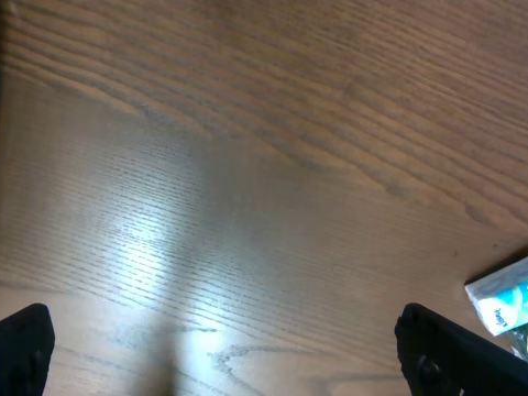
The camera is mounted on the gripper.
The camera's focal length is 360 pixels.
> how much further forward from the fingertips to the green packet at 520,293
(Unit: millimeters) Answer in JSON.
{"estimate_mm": 184}
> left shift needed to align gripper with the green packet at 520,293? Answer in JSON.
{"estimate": false}
